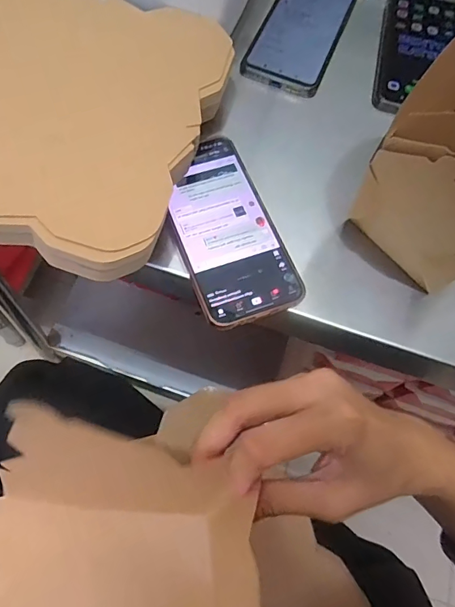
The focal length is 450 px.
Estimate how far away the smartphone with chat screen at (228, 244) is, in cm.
35.3
